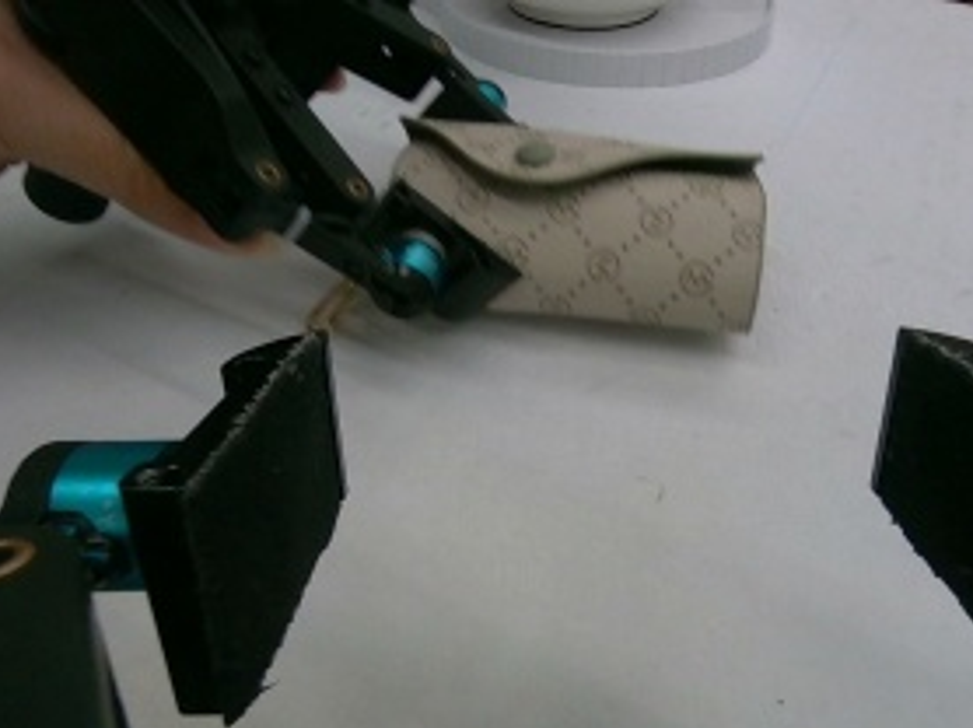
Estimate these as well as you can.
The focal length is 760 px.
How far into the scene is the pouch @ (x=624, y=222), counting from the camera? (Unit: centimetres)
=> 20.7
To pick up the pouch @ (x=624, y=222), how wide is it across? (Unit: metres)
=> 0.050
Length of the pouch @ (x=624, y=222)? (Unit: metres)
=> 0.087
